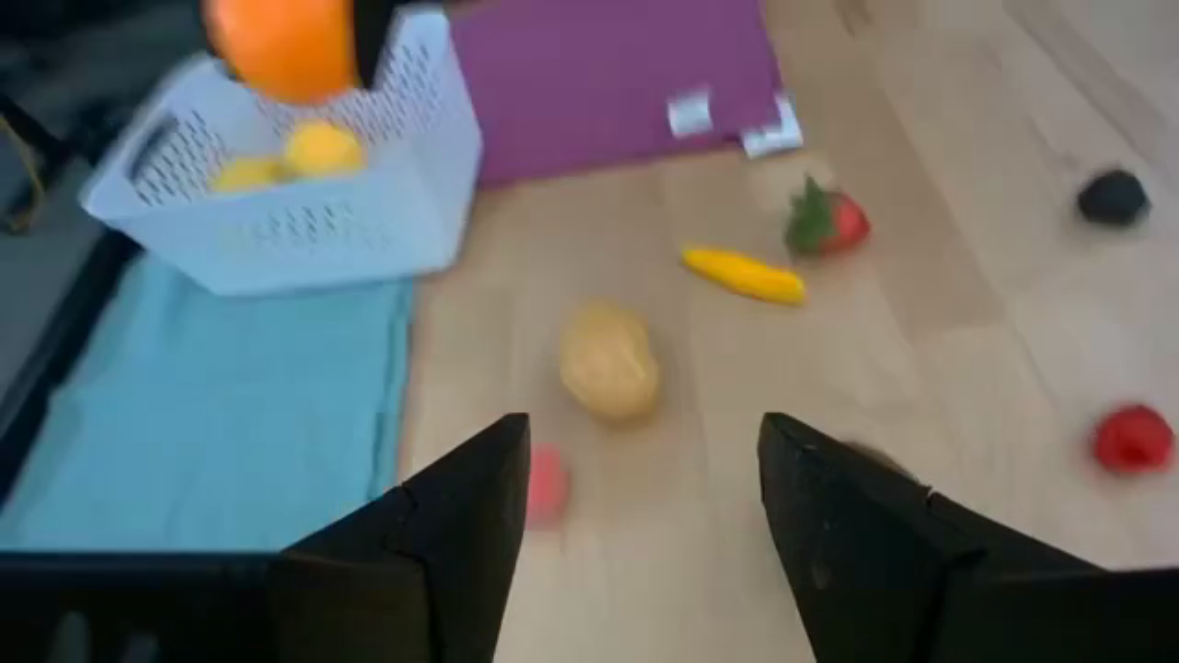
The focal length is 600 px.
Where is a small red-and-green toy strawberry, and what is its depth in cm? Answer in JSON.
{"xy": [829, 227], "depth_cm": 28.1}
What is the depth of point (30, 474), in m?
0.325
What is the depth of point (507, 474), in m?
0.087
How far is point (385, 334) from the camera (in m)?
0.326
